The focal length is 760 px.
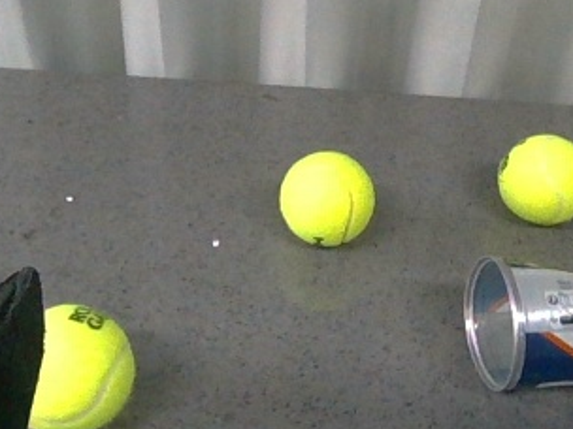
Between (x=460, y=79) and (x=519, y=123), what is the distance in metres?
0.069

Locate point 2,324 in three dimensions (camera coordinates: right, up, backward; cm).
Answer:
(-3.3, -1.3, -8.7)

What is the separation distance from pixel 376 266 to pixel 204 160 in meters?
0.179

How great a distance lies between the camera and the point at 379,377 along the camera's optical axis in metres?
0.453

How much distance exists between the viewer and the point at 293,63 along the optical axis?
2.397ft

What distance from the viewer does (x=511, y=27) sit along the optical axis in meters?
0.697

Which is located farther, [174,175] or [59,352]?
[174,175]

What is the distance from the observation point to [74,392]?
0.372 metres

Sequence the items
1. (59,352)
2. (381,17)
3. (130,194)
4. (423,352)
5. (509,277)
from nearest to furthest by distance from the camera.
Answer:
(59,352) → (509,277) → (423,352) → (130,194) → (381,17)

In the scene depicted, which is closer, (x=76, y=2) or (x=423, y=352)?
(x=423, y=352)

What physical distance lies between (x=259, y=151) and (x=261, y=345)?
22.3cm

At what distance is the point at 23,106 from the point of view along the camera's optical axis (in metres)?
0.679

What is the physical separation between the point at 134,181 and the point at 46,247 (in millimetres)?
99

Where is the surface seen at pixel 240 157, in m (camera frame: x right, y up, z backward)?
(-0.039, 0.049, -0.635)

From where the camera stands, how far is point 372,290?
20.17 inches

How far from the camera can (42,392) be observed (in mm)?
368

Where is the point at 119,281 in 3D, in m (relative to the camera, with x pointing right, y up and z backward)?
(-0.111, -0.044, -0.504)

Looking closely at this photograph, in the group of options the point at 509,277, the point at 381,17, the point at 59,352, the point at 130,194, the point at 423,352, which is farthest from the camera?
the point at 381,17

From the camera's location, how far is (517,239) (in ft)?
1.867

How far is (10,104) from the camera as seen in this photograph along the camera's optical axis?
68.1 cm

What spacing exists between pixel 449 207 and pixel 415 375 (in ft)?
0.591

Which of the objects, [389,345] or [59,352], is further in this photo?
[389,345]

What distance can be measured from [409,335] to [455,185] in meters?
0.182
